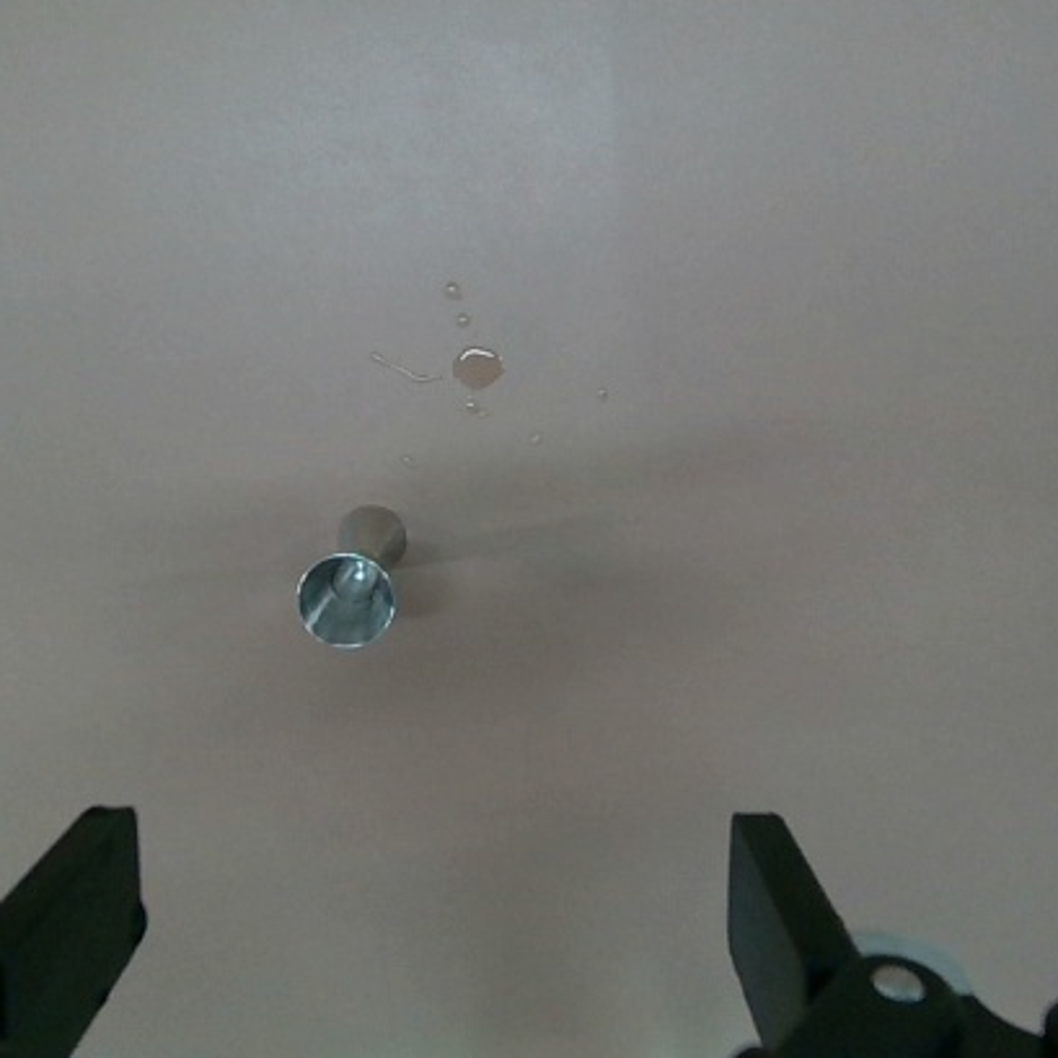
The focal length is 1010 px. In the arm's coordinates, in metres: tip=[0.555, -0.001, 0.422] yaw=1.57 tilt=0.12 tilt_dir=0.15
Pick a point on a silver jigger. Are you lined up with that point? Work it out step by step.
Silver jigger: pixel (347, 598)
Going straight down, the gripper lands at: (471, 403)
Error right in the picture ≈ -0.063 m
Error up in the picture ≈ -0.082 m
Picture right, in the arm's axes = (cos(yaw), sin(yaw)) = (cos(1.57), sin(1.57)) = (0.001, 1.000)
Picture up, in the arm's axes = (-sin(yaw), cos(yaw)) = (-1.000, 0.001)
Move = error right × picture right + error up × picture up = -0.063 × (0.001, 1.000) + (-0.082) × (-1.000, 0.001) = (0.082, -0.063) m
Target = tip + move = (0.555, -0.001) + (0.082, -0.063) = (0.637, -0.064) m
Distance to move = √(0.082² + (-0.063)²) = 0.103 m
Lined up (within 0.02 m)? 0.103 ≥ 0.02, so no
